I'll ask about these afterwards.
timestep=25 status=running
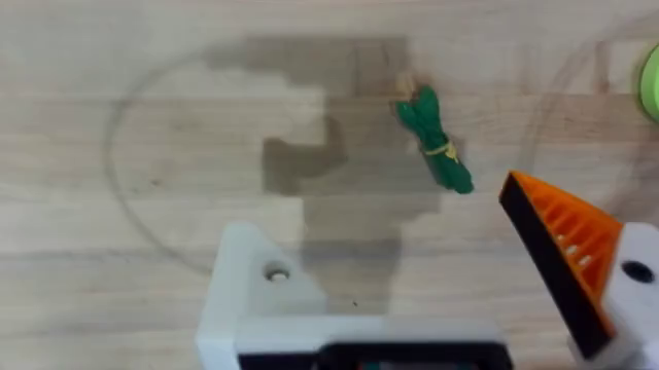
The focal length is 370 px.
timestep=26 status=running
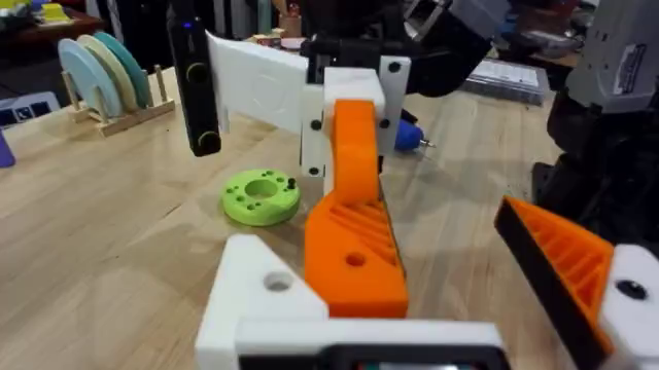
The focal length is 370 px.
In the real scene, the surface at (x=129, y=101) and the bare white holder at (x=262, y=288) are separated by 20.9 inches, point to point.
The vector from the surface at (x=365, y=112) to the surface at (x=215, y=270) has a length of 9.5 inches.
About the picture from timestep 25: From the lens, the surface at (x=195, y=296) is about 14.1 inches away.
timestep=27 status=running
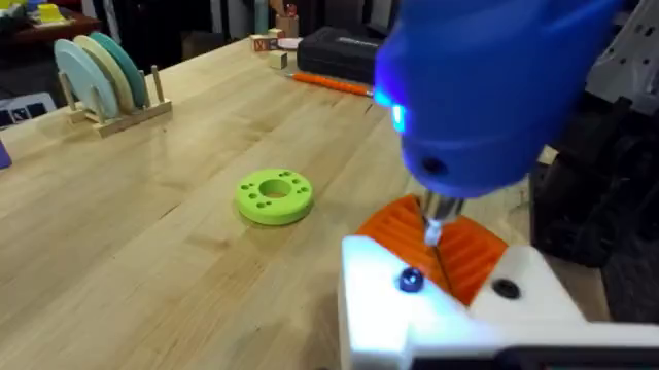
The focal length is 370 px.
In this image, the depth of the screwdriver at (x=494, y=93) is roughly 3.1 inches.
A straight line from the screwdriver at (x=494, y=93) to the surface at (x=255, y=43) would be 37.7 inches long.
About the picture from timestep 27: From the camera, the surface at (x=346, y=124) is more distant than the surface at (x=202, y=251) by 10.0 inches.
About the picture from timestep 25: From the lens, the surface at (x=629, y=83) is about 14.2 inches away.
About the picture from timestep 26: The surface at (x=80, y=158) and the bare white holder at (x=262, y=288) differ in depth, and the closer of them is the bare white holder at (x=262, y=288).
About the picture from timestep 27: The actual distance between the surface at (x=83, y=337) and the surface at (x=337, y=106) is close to 20.5 inches.
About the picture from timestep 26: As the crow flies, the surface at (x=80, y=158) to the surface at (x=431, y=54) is 17.8 inches.
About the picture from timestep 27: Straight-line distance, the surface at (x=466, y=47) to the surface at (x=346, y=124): 22.2 inches.
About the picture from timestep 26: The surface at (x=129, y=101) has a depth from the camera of 21.6 inches.
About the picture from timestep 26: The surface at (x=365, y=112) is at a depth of 7.4 inches.
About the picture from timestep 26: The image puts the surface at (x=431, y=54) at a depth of 13.0 inches.
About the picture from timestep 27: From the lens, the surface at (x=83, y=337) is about 11.6 inches away.
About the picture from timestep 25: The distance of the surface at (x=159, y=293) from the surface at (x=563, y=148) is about 16.2 inches.
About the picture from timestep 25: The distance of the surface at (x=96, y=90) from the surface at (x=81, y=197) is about 3.8 inches.
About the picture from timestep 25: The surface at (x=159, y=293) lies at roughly 14.0 inches from the camera.
